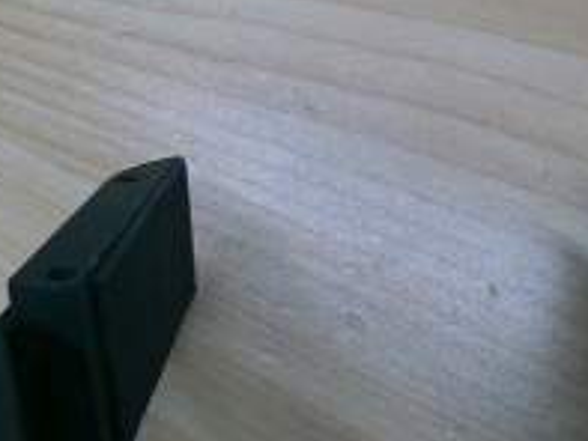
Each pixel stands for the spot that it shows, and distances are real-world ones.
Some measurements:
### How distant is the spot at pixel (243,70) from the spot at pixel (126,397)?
around 7.4 centimeters

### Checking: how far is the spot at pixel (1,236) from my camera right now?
around 11.9 centimeters

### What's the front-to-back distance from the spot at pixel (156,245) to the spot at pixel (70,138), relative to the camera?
around 4.4 centimeters

